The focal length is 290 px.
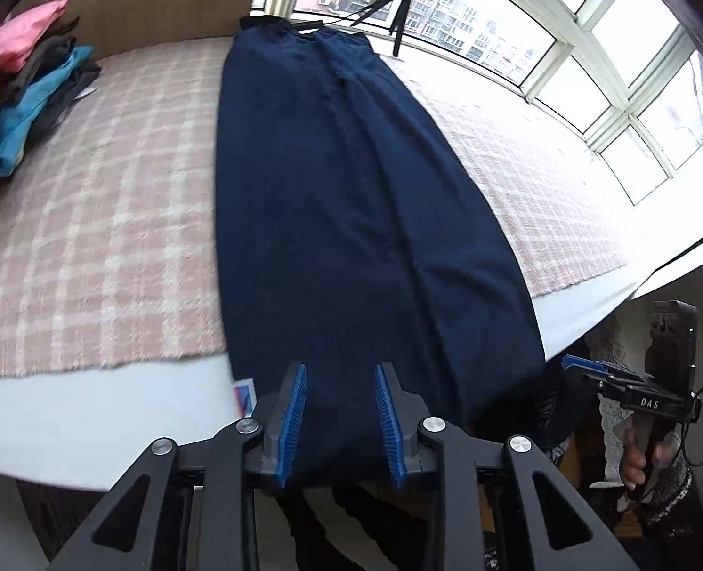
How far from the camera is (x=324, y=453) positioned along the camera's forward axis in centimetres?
16.1

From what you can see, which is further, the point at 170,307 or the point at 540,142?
the point at 540,142

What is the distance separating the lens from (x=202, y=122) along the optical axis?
24.3cm

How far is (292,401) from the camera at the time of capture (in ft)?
0.294

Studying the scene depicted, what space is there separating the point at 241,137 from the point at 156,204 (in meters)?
0.105

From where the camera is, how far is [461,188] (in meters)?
0.305

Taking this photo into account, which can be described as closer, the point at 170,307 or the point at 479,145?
the point at 170,307

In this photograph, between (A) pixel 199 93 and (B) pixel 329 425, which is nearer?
(B) pixel 329 425

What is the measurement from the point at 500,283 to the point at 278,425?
253mm

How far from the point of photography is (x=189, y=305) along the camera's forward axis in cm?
17.4

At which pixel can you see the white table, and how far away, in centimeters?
(109, 407), 12.7 centimeters

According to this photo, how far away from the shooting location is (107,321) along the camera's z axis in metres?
0.148

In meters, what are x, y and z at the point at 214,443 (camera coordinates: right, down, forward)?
(-0.036, 0.042, 0.063)

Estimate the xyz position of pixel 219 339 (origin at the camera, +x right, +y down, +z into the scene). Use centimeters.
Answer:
(-8.5, 3.4, 17.2)

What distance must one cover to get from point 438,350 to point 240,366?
0.472 feet

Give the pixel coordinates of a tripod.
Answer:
(400, 17)

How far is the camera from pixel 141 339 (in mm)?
154

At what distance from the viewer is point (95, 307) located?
14.7 cm

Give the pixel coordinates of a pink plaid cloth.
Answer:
(101,220)

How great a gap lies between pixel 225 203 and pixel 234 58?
288 mm
